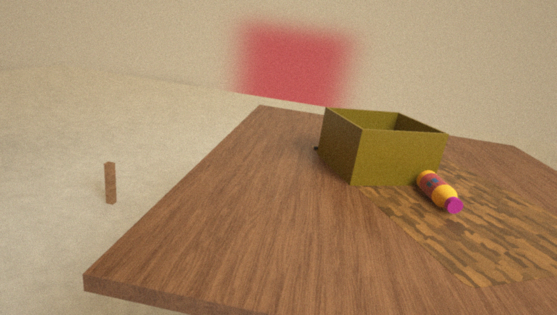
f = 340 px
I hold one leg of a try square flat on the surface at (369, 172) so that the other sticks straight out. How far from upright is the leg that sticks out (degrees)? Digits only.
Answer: 90
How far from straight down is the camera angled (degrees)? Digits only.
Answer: 70
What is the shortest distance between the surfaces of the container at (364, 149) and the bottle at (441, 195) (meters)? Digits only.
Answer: 0.01
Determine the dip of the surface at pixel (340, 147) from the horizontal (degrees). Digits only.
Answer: 90
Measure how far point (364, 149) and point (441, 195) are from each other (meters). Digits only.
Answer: 0.17
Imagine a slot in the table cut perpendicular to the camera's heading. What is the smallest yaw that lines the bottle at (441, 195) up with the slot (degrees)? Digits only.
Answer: 88
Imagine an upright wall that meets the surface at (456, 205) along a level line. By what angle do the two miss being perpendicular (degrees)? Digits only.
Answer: 90
